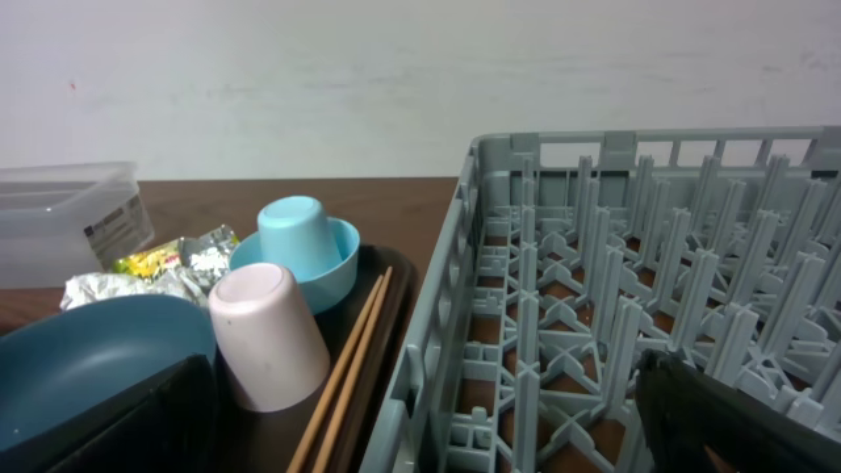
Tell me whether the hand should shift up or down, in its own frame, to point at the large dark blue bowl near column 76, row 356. down
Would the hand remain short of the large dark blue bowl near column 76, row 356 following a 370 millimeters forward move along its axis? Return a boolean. false
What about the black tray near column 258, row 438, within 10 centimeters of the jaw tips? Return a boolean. false
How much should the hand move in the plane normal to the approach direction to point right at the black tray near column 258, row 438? left 103 millimeters; down 162 millimeters
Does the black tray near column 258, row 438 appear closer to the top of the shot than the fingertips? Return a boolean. false
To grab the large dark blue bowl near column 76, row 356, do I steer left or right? left
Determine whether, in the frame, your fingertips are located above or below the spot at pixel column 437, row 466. above
